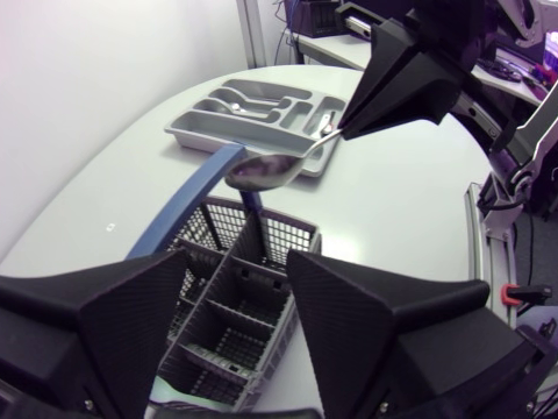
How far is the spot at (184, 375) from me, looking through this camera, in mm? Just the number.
216
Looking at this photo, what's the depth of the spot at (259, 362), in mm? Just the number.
181
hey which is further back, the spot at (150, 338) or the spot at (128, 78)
spot at (128, 78)
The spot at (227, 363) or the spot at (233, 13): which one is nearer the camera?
spot at (227, 363)
